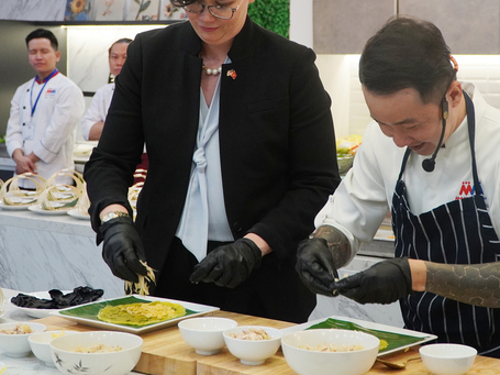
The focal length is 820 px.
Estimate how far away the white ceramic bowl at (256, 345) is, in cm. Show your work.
Edge pixels: (223, 336), (282, 336)
True size ≈ 11.1 cm
Size in the image = 282 - 223 = 59 px
Distance from the camera = focal length × true size / size in the image = 820 × 11.1 / 59 = 154.3 cm
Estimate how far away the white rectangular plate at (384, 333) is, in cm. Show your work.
Edge pixels: (283, 329), (435, 338)
True size ≈ 31.9 cm
Size in the image = √((435 - 283)² + (338 - 329)²) = 152 px
Distance from the camera = focal length × true size / size in the image = 820 × 31.9 / 152 = 172.1 cm
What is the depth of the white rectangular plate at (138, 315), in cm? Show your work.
Edge pixels: (59, 315), (217, 309)
True size ≈ 34.9 cm
Size in the image = √((217 - 59)² + (315 - 309)²) = 158 px
Distance from the camera = focal length × true size / size in the image = 820 × 34.9 / 158 = 181.1 cm
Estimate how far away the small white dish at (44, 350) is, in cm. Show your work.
Edge pixels: (33, 354), (74, 331)
True size ≈ 9.4 cm
Size in the image = √((74 - 33)² + (354 - 331)²) = 47 px
Distance from the camera = focal length × true size / size in the image = 820 × 9.4 / 47 = 164.0 cm
